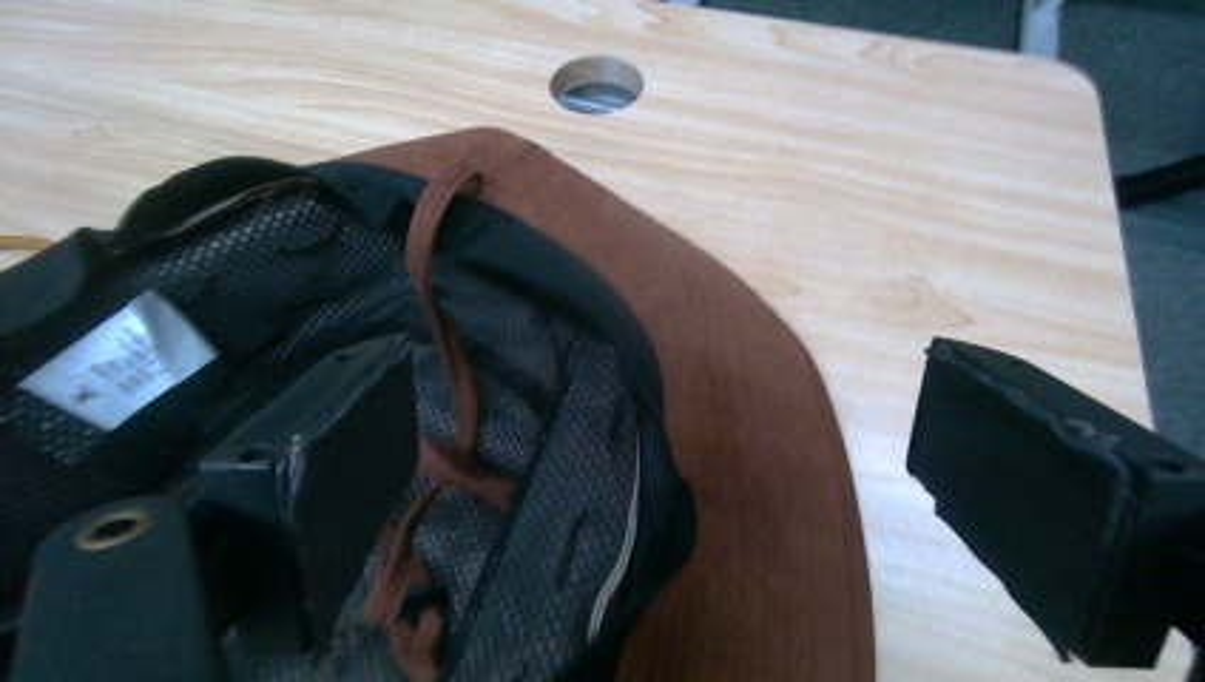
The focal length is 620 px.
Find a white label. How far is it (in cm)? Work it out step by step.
Location: (143, 350)
Endpoints: (92, 333), (143, 405)
Apparent size = √((143 − 92)² + (405 − 333)²) = 88 px
Physical size ≈ 2.5 cm
Distance from the camera = focal length × physical size ÷ apparent size = 620 × 2.5 ÷ 88 = 17.6 cm
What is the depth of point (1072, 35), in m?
1.334
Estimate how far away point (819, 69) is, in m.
0.330
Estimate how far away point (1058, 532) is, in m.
0.068
